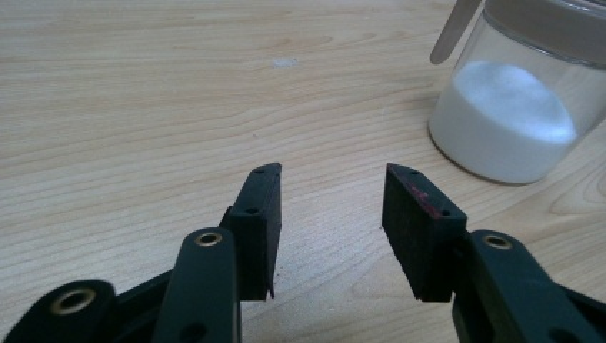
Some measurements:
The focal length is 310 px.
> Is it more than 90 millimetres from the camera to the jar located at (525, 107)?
yes
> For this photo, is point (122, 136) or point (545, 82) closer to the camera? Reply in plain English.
I'd say point (545, 82).
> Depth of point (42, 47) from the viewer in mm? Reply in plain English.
The camera is 225 millimetres from point (42, 47).
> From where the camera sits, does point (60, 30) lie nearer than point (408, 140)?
no
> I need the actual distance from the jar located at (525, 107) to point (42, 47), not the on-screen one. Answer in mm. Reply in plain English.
Just about 316 millimetres.
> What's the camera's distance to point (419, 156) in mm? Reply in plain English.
The depth is 192 millimetres.
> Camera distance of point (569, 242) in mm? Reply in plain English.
About 159 millimetres from the camera.
